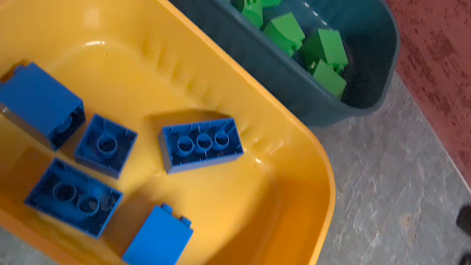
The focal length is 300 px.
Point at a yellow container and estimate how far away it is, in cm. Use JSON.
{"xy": [85, 20], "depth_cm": 22.3}
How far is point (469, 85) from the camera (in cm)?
43.7
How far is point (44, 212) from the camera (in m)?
0.18
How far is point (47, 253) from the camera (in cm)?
14.7
